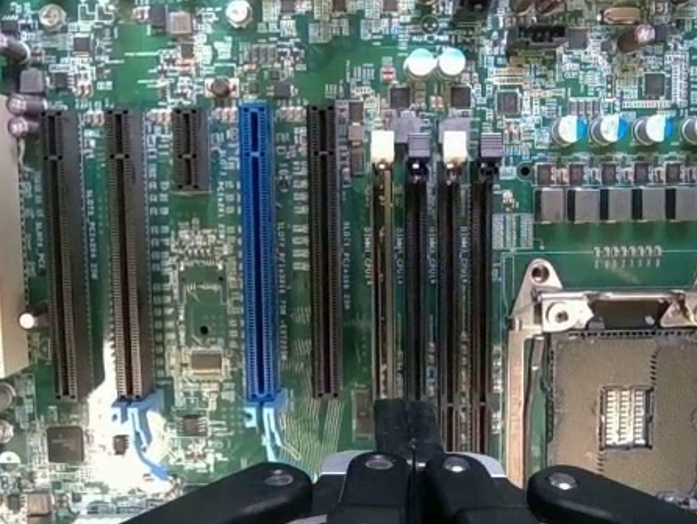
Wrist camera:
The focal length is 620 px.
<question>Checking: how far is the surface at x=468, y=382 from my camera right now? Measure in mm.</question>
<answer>199 millimetres.</answer>
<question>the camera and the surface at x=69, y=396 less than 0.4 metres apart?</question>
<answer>Yes.</answer>
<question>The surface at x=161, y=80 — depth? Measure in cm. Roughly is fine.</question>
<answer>19 centimetres.</answer>
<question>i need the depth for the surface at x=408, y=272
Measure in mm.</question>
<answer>195 millimetres.</answer>
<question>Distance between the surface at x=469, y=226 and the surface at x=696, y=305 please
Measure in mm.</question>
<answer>76 millimetres.</answer>
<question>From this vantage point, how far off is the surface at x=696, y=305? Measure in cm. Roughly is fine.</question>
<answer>19 centimetres.</answer>
